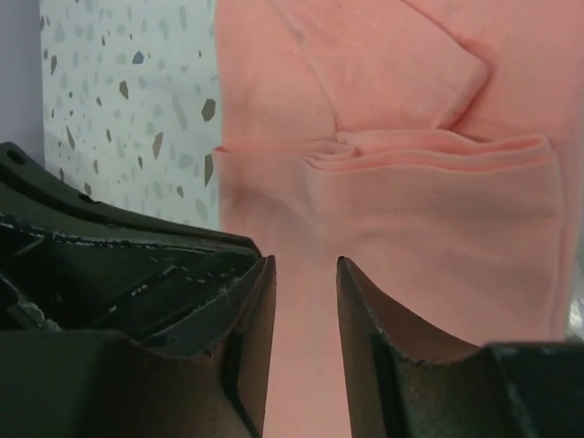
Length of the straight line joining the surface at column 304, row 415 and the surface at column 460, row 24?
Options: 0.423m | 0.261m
0.261m
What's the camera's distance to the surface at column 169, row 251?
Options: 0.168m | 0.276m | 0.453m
0.168m
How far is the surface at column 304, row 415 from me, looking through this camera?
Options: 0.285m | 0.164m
0.285m
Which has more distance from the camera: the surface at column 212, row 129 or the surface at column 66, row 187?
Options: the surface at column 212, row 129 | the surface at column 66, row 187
the surface at column 212, row 129
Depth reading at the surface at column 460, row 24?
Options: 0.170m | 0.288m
0.170m
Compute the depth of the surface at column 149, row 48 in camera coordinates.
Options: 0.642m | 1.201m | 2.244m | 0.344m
0.344m
